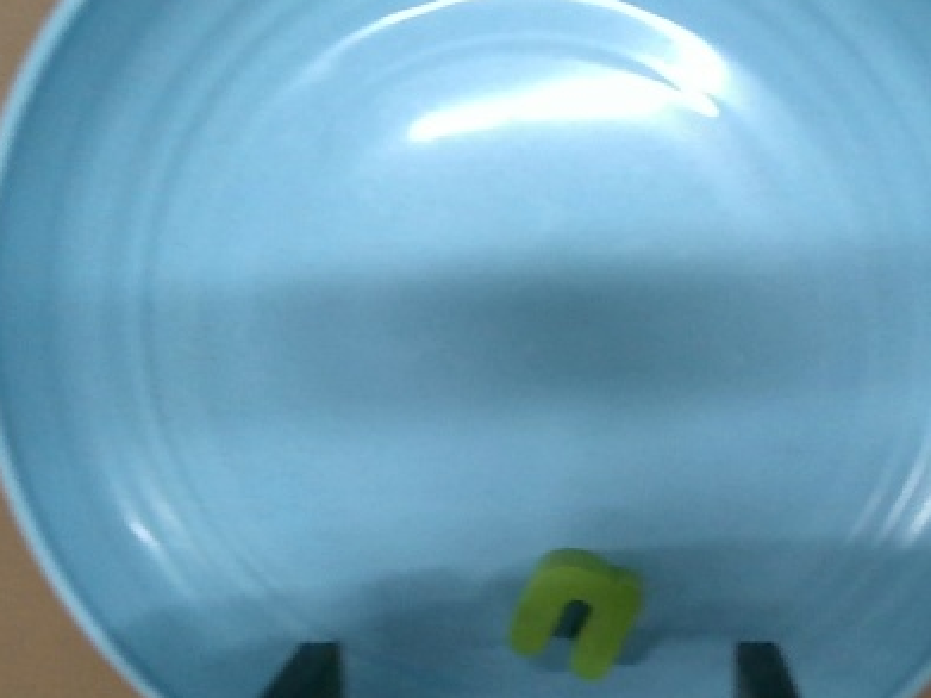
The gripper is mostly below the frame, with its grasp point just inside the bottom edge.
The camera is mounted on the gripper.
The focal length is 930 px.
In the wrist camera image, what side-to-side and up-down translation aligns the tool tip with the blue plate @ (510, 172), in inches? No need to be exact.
left 0 inches / up 4 inches
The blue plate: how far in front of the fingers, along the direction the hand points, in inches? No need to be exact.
1 inch
